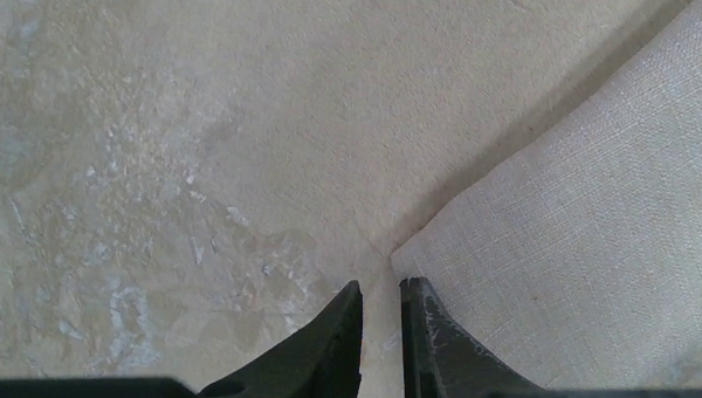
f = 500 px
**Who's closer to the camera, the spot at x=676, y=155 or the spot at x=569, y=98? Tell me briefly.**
That would be the spot at x=676, y=155.

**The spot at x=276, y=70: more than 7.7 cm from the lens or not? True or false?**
true

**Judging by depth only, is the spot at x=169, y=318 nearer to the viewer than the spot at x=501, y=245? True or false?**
false

